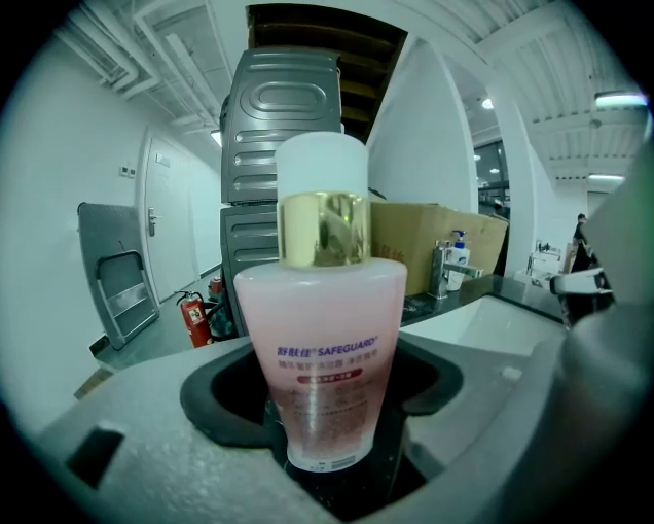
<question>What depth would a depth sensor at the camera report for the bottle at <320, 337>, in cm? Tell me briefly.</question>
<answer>4.5 centimeters from the camera.</answer>
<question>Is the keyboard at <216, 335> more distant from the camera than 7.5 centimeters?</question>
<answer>I don't see the keyboard anywhere in the frame.</answer>
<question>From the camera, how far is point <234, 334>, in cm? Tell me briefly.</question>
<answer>Estimated at 101.3 centimeters.</answer>
